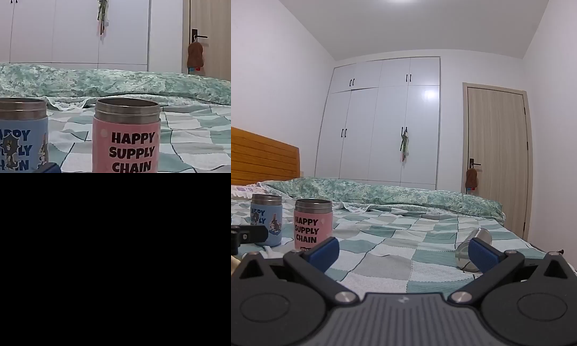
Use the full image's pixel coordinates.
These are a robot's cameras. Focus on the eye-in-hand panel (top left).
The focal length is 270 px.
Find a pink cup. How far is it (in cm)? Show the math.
Location: (126, 148)
Edges: (92, 148), (159, 149)
Span in pixels = √((159 − 92)² + (149 − 148)²) = 67 px
Actual span ≈ 7.5 cm
Depth = focal length × actual span ÷ span in pixels = 270 × 7.5 ÷ 67 = 30.2 cm
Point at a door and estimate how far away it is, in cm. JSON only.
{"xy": [228, 10], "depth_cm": 231.0}
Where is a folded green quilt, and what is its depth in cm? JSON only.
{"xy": [95, 80], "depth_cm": 117.6}
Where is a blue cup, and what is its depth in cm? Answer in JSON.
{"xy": [15, 139], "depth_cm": 25.6}
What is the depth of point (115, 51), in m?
2.270
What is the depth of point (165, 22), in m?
2.283
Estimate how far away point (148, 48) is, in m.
2.288
